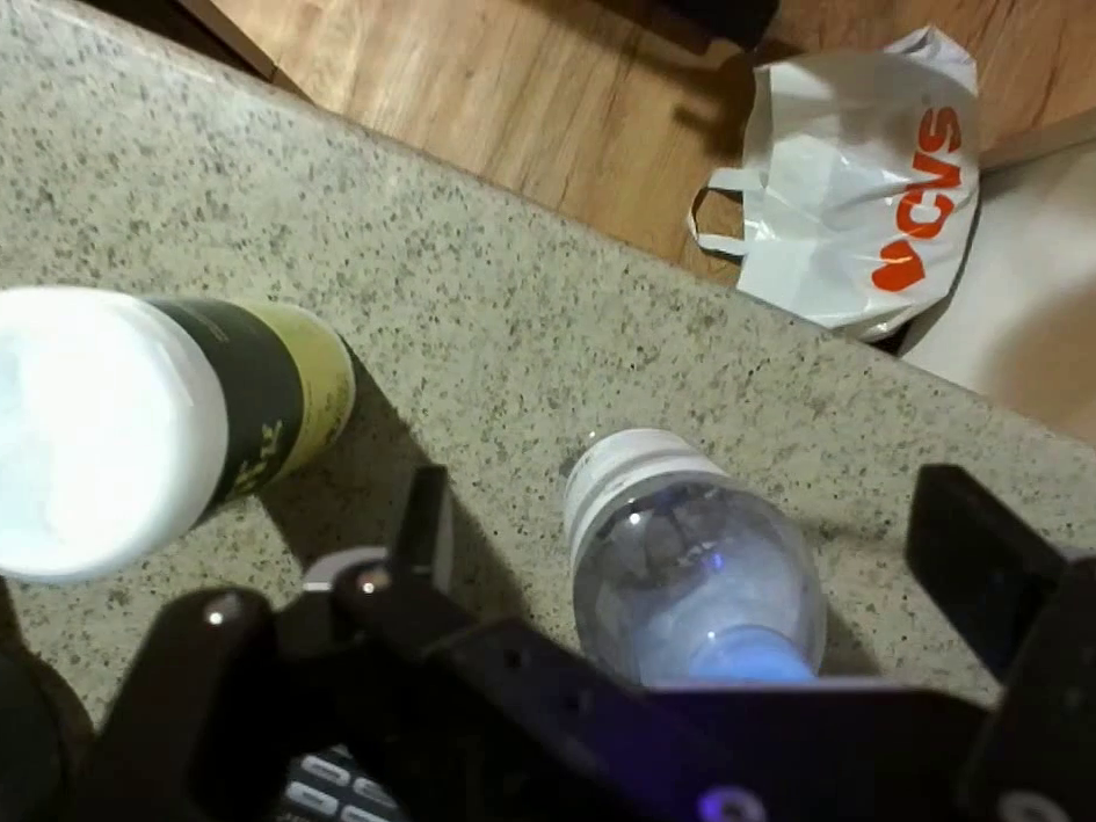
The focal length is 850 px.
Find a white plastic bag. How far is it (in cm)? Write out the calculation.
Location: (854, 181)
Edge pixels: (749, 118), (971, 221)
Size in the image = sqrt((971 - 749)**2 + (221 - 118)**2) = 245 px
True size ~ 30.1 cm
Distance from the camera = focal length * true size / size in the image = 850 * 30.1 / 245 = 104.4 cm
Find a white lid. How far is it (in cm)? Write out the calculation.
Location: (60, 421)
Edge pixels: (60, 288), (60, 580)
Size in the image = 580 - 288 = 292 px
True size ~ 8.2 cm
Distance from the camera = focal length * true size / size in the image = 850 * 8.2 / 292 = 23.9 cm
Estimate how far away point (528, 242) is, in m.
0.438
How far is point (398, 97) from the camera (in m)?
1.253
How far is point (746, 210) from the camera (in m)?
1.217
